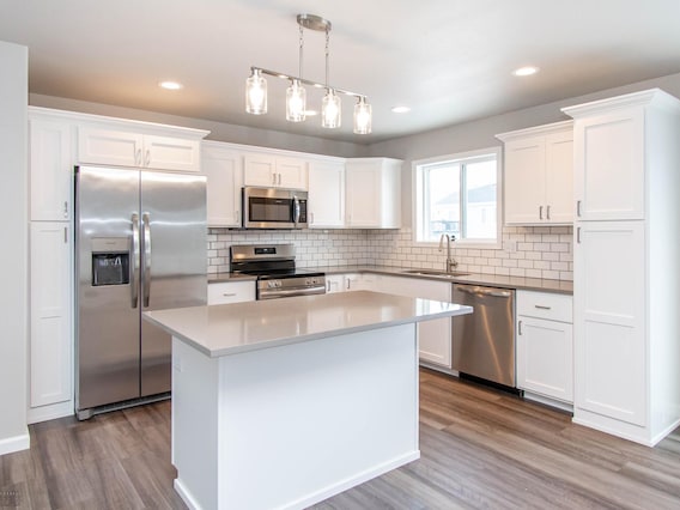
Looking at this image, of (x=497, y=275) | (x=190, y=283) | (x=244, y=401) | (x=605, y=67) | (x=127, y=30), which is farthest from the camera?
(x=497, y=275)

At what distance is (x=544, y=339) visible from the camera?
357 cm

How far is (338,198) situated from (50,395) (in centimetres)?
334

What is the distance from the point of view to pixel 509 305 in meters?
3.78

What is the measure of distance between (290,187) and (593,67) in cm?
289

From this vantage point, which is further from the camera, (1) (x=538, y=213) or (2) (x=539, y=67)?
(1) (x=538, y=213)

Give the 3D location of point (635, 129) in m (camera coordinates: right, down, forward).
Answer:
(1.89, -0.80, 2.96)

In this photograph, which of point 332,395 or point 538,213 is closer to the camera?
point 332,395

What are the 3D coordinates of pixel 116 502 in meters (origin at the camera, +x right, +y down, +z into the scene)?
(-1.12, 1.24, 2.29)

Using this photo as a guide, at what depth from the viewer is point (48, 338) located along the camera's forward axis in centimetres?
324

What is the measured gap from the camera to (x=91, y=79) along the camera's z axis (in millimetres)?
3386

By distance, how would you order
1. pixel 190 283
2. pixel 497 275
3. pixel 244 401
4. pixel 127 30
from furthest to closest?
pixel 497 275 > pixel 190 283 > pixel 127 30 > pixel 244 401

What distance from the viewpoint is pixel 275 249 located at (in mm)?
5096

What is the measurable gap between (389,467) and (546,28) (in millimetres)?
2621

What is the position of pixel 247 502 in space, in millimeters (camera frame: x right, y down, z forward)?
(-424, 1130, 2088)

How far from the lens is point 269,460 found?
2.15 meters

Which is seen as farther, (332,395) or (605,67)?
(605,67)

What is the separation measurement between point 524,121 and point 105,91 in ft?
11.9

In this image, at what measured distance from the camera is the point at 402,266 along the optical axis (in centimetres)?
550

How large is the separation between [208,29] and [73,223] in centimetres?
175

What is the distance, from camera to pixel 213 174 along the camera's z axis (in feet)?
14.3

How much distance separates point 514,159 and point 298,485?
3.19m

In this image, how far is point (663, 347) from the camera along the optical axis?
3092 millimetres
